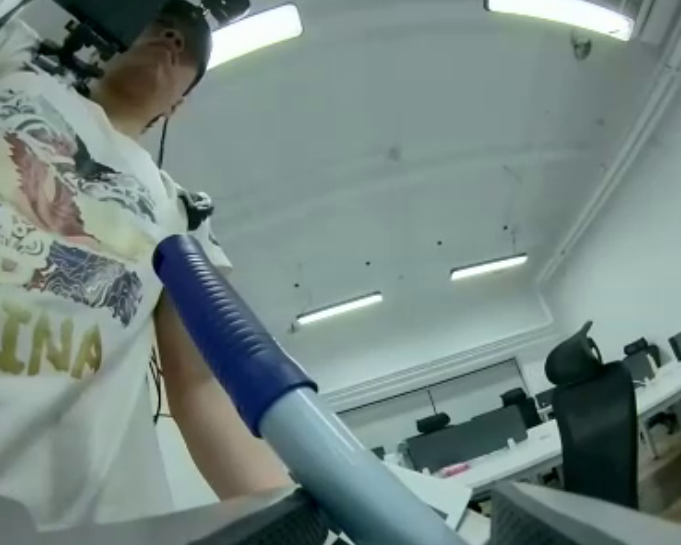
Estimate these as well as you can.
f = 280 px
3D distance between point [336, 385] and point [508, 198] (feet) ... 14.4
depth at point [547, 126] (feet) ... 9.1
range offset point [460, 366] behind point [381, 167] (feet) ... 4.7
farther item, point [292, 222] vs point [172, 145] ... point [292, 222]
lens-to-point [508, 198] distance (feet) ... 12.2
